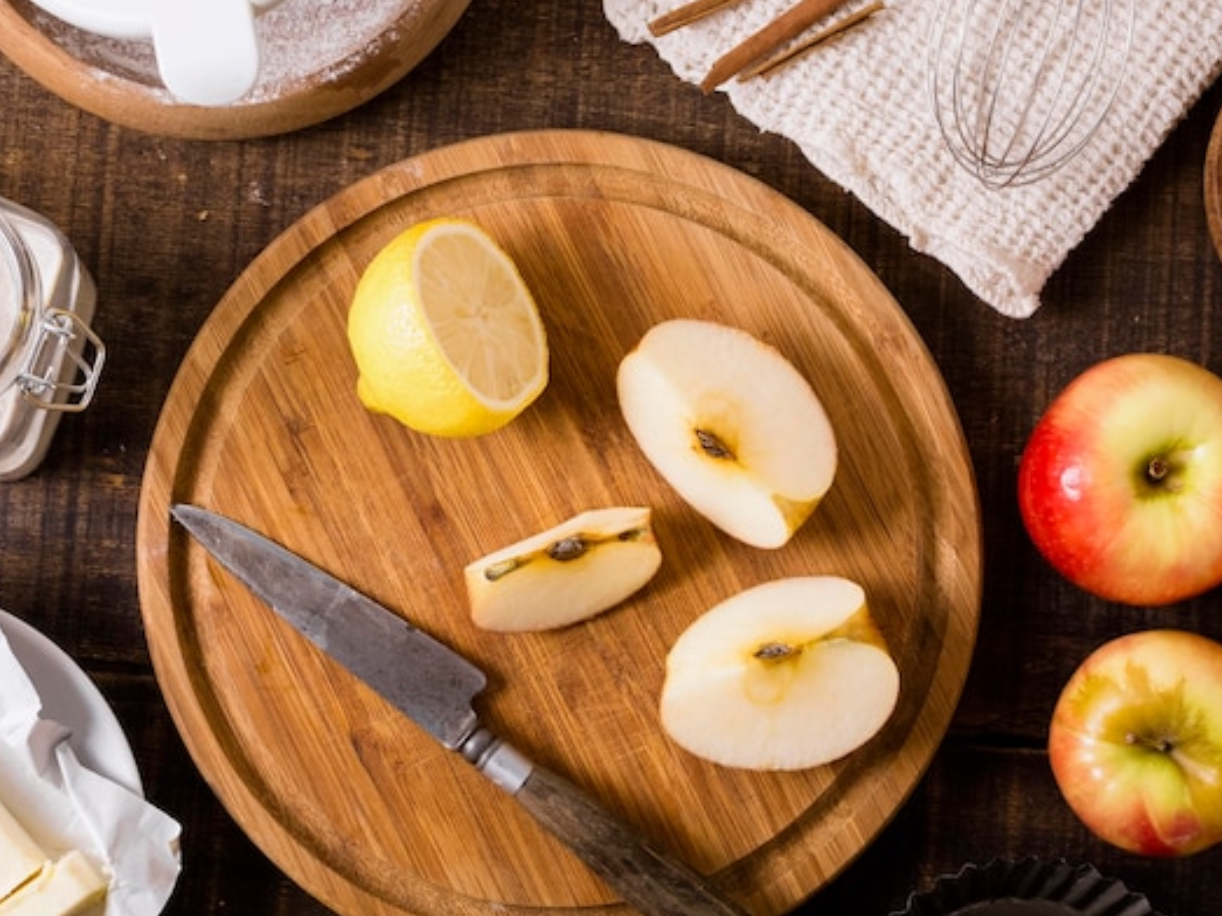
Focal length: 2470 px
Give the depth of the apple wedge seen at (730, 426) relative to the camera. (Unit: centimetres) -> 73.8 cm.
Let me know the depth of the red and yellow apple seen at (1146, 480). (Unit: centimetres) -> 73.6 cm.
Along the viewing direction, how far away is the apple half slice seen at (781, 676), in centimetres? -> 73.2 cm.
Estimate, in the real 3D scene, the distance from the kitchen knife seen at (466, 734) to point (629, 592). (Unit: centimetres) -> 6.5 cm.
Estimate the distance between the camera and the kitchen knife seen at (466, 734). (Unit: centimetres) -> 74.0 cm.
Could you work out the distance between the apple wedge seen at (730, 426) and the red and yellow apple seen at (1146, 480), in centimetres? -> 12.5 cm.
Depth to point (139, 164), please. (Unit: centimetres) -> 77.8 cm.
Work out how far point (629, 592) is from the camera's viewpoint. (Unit: centimetres) -> 75.2 cm.
